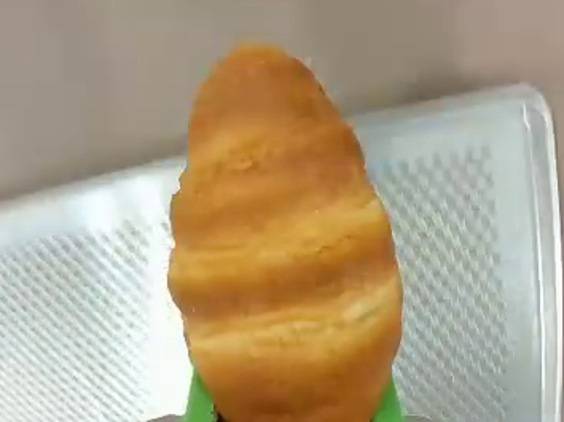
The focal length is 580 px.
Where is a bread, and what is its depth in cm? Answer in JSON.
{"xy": [289, 290], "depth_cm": 11.0}
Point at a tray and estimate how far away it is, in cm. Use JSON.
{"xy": [21, 306], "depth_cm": 30.3}
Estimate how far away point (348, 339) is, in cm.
11.1
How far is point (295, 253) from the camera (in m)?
0.11
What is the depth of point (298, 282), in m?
0.11
